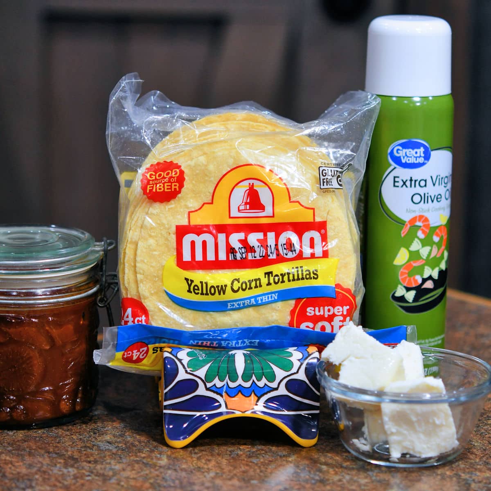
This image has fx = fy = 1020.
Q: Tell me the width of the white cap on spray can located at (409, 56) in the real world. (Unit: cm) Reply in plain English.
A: To grasp the white cap on spray can located at (409, 56), the gripper must open about 5.1 cm.
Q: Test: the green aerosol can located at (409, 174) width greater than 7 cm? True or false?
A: false
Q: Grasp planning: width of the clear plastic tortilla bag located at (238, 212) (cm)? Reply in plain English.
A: The clear plastic tortilla bag located at (238, 212) has a width of 14.0 cm.
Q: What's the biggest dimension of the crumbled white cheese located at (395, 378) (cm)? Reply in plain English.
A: Measured along its longest side, the crumbled white cheese located at (395, 378) is about 8.2 cm.
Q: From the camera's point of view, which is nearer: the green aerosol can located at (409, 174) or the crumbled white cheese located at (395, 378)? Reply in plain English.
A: Looking at the green aerosol can located at (409, 174) and the crumbled white cheese located at (395, 378), what sits nearer the lens is the crumbled white cheese.
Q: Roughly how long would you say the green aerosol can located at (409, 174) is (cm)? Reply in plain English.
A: Taking its longest dimension, the green aerosol can located at (409, 174) measures about 19.6 cm.
